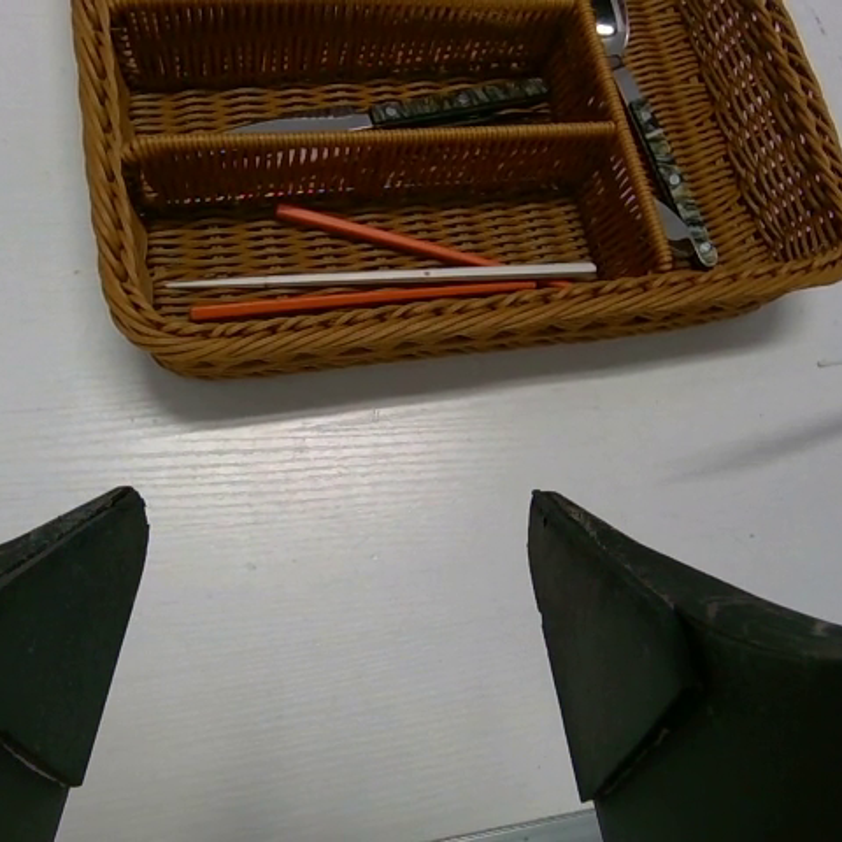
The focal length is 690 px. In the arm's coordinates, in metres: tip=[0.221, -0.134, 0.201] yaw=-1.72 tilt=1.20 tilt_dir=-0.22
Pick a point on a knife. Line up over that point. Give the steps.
Knife: at (470, 104)
Where the gripper would land: (274, 581)
Error right in the picture ≈ 0.101 m
Error up in the picture ≈ 0.275 m
Picture right, in the arm's axes = (cos(yaw), sin(yaw)) = (cos(-1.72), sin(-1.72)) = (-0.149, -0.989)
Picture up, in the arm's axes = (-sin(yaw), cos(yaw)) = (0.989, -0.149)
Move = error right × picture right + error up × picture up = 0.101 × (-0.149, -0.989) + 0.275 × (0.989, -0.149) = (0.257, -0.141) m
New position = tip + move = (0.221, -0.134) + (0.257, -0.141) = (0.478, -0.275) m
Distance to move = √(0.257² + (-0.141)²) = 0.293 m
Lined up already (within 0.02 m)? 0.293 ≥ 0.02, so no
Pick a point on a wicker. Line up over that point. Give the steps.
Wicker: at (174, 71)
Where the gripper would land: (274, 581)
Error right in the picture ≈ -0.069 m
Error up in the picture ≈ 0.273 m
Picture right, in the arm's axes = (cos(yaw), sin(yaw)) = (cos(-1.72), sin(-1.72)) = (-0.149, -0.989)
Picture up, in the arm's axes = (-sin(yaw), cos(yaw)) = (0.989, -0.149)
Move = error right × picture right + error up × picture up = -0.069 × (-0.149, -0.989) + 0.273 × (0.989, -0.149) = (0.280, 0.028) m
New position = tip + move = (0.221, -0.134) + (0.280, 0.028) = (0.501, -0.106) m
Distance to move = √(0.280² + 0.028²) = 0.281 m
Lined up already (within 0.02 m)? 0.281 ≥ 0.02, so no
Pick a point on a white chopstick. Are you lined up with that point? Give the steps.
White chopstick: at (537, 271)
Where the gripper would land: (274, 581)
Error right in the picture ≈ 0.138 m
Error up in the picture ≈ 0.171 m
Picture right, in the arm's axes = (cos(yaw), sin(yaw)) = (cos(-1.72), sin(-1.72)) = (-0.149, -0.989)
Picture up, in the arm's axes = (-sin(yaw), cos(yaw)) = (0.989, -0.149)
Move = error right × picture right + error up × picture up = 0.138 × (-0.149, -0.989) + 0.171 × (0.989, -0.149) = (0.149, -0.162) m
New position = tip + move = (0.221, -0.134) + (0.149, -0.162) = (0.370, -0.296) m
Distance to move = √(0.149² + (-0.162)²) = 0.220 m
Lined up (within 0.02 m)? 0.220 ≥ 0.02, so no
